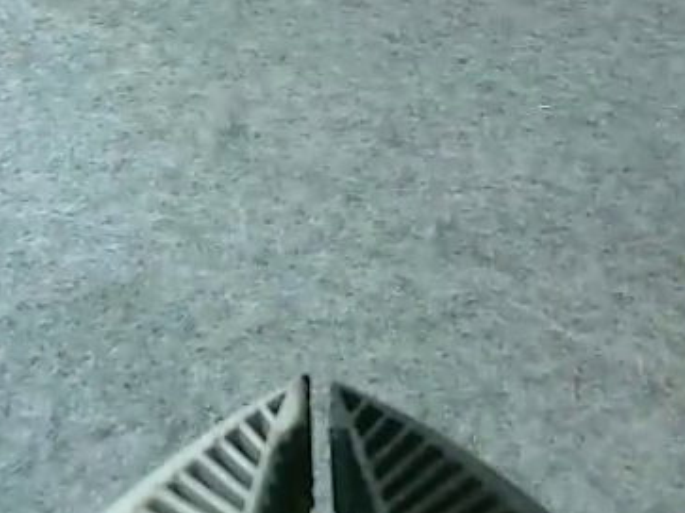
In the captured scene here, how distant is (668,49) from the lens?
1.415 feet

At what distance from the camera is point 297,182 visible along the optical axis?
0.36 metres

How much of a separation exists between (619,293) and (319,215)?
122mm

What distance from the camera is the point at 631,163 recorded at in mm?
370

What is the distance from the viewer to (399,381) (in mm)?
290

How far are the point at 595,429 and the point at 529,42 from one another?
0.768ft

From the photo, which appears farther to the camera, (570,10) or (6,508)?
(570,10)

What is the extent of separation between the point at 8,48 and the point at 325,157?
0.584 ft

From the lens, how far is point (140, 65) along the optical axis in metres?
0.42

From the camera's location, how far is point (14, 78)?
41.6 cm

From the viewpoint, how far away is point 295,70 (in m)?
0.42

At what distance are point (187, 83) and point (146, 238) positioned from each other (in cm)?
10.5

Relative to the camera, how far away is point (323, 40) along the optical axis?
43.9 centimetres

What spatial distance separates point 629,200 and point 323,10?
0.660ft

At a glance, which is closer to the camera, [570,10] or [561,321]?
[561,321]

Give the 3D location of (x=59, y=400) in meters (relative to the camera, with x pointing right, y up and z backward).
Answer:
(-0.093, -0.048, -0.289)

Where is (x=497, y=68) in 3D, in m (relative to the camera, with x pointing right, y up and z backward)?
(0.077, 0.094, -0.421)

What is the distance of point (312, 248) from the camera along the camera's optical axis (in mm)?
334

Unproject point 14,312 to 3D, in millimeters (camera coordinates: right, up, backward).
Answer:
(-118, -20, -316)

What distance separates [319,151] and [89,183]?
0.10 meters
